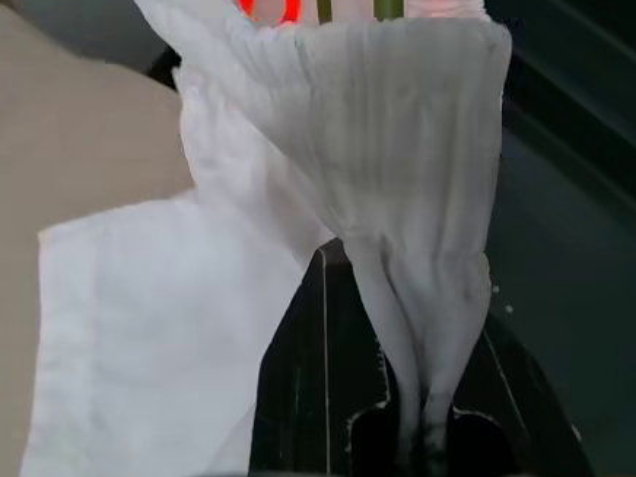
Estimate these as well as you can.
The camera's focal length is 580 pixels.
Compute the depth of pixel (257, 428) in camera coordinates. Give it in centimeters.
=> About 6.2 cm.
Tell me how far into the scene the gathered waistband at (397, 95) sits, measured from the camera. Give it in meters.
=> About 0.061 m.
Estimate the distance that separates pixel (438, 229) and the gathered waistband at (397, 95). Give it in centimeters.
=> About 1.6 cm.
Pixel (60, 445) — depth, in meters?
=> About 0.300 m.
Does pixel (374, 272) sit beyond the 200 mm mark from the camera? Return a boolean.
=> False
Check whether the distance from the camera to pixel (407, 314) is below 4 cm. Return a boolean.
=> False
